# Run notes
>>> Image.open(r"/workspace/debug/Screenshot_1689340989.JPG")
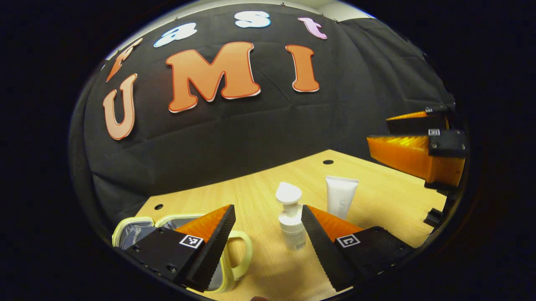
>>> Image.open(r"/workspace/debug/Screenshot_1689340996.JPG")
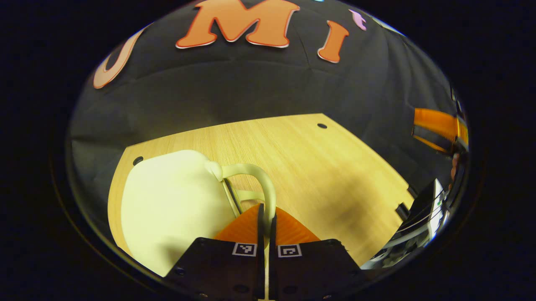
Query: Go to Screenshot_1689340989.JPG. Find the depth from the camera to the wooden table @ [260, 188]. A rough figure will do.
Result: 531 millimetres
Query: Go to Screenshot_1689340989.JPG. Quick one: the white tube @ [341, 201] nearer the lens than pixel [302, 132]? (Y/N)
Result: Y
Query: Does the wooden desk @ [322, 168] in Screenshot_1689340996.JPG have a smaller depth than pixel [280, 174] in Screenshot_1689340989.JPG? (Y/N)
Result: Y
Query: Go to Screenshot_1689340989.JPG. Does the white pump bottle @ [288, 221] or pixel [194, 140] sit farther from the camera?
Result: Pixel [194, 140]
